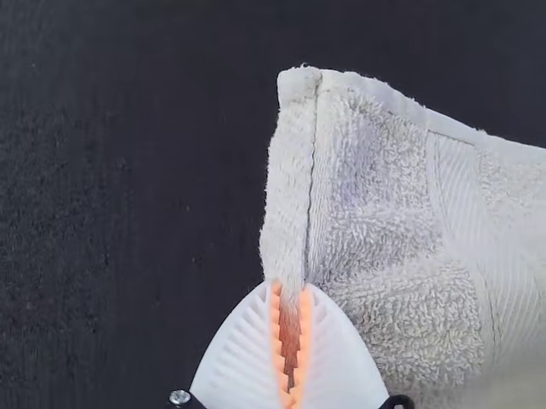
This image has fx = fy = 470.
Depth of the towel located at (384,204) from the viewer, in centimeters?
about 14.9 centimeters
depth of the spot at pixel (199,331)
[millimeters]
about 178 millimeters
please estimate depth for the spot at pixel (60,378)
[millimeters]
about 162 millimeters
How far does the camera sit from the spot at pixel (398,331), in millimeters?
about 139 millimeters
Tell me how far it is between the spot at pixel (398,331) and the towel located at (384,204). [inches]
about 1.6 inches
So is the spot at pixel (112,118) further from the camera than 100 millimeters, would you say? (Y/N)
Y
